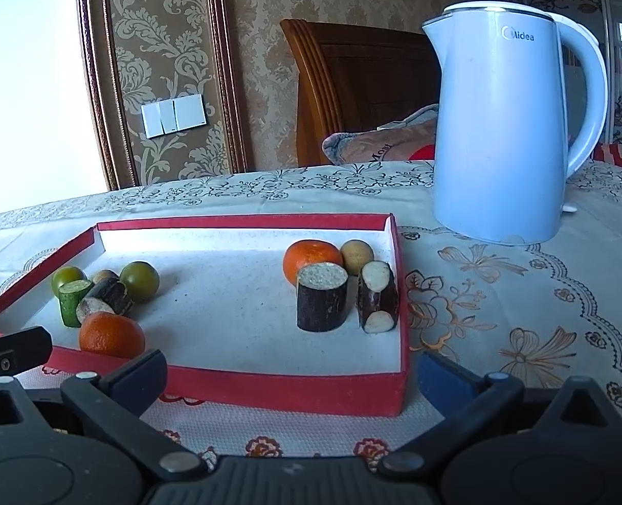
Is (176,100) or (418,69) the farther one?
(418,69)

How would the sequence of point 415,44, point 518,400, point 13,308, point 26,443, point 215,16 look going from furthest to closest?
point 415,44
point 215,16
point 13,308
point 518,400
point 26,443

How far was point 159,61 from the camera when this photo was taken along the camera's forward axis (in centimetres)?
83.2

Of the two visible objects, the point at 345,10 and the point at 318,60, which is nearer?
the point at 318,60

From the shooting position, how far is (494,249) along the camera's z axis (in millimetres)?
320

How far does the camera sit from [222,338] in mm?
241

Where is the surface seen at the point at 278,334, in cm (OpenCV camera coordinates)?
(-2.1, 5.3, 24.3)

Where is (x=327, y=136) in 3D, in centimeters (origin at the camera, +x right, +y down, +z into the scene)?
(5.2, -35.9, 114.6)

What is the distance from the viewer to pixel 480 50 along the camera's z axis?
28.2 centimetres

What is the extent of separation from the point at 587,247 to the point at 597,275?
5.9cm

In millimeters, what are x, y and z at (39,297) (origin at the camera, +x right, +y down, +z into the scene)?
(-250, 41, 286)

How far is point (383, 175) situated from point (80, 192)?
74.2 centimetres

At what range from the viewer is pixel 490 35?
0.878 feet

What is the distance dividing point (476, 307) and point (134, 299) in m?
0.259

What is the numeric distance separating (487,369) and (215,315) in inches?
7.31

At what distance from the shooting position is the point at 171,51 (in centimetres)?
84.6

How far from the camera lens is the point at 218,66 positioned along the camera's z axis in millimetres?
948

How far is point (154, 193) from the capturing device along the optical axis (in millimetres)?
572

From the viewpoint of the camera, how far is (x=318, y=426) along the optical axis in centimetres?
17.7

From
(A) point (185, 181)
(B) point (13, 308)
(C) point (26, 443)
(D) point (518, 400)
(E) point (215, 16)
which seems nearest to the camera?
(C) point (26, 443)

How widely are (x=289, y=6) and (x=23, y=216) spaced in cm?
102.6

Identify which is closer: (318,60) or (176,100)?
(176,100)

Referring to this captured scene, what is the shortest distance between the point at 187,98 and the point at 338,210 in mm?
697
